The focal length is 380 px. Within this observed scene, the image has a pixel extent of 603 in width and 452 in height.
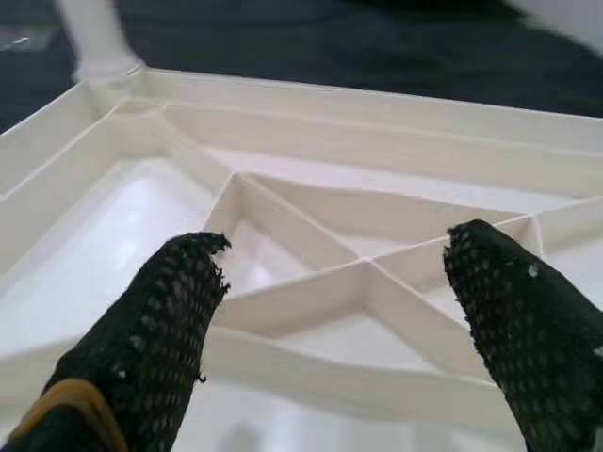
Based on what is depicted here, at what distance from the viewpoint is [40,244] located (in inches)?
8.48

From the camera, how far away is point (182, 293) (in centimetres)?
7.4

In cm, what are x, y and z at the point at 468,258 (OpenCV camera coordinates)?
(3.8, 1.0, 8.8)

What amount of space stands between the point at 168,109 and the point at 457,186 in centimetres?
21.0

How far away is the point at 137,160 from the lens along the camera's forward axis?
27.1cm

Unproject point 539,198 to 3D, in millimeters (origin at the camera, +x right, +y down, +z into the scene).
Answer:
(149, -12, 240)

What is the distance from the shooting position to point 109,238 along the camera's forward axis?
0.218m

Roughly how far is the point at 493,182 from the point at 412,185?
0.172 ft

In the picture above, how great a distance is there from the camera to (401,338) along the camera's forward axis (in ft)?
0.566

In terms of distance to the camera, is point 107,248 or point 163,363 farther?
point 107,248

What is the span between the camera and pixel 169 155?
0.879 ft

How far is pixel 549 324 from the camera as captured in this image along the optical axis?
0.063m

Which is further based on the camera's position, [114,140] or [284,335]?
[114,140]

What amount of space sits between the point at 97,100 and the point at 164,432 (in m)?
0.286

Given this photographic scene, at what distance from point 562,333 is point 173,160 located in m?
0.251

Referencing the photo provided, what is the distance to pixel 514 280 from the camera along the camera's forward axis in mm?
73

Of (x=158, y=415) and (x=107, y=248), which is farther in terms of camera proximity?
(x=107, y=248)

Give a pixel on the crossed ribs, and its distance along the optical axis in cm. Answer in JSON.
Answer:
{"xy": [359, 274], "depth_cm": 17.2}
